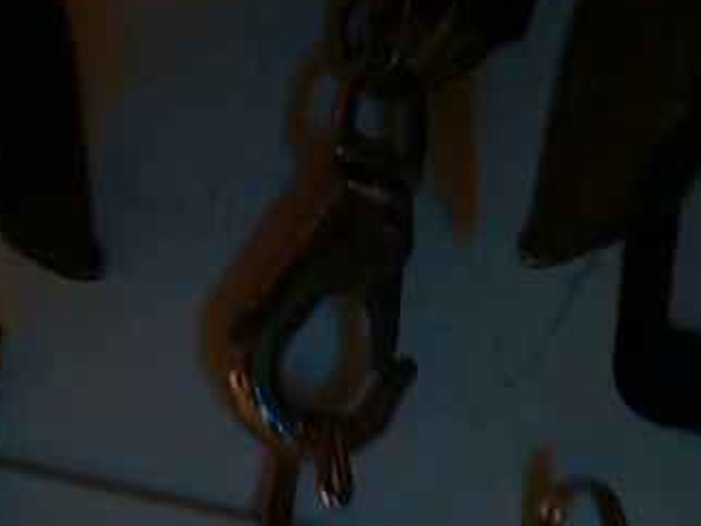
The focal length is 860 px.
Of point <18, 317> and point <541, 299>, the lower depth value goes to point <18, 317>.
Measured from the camera, point <254, 347> is 0.117 m away.
Point <379, 401> appears at a camera distance of 0.124 m.
In this image, the depth of point <615, 462> is roughly 0.139 m.
The Euclidean distance from point <392, 204> to point <364, 213> measures 0.004 m.
Seen from the camera, point <392, 204> lies at a depth of 0.125 m.
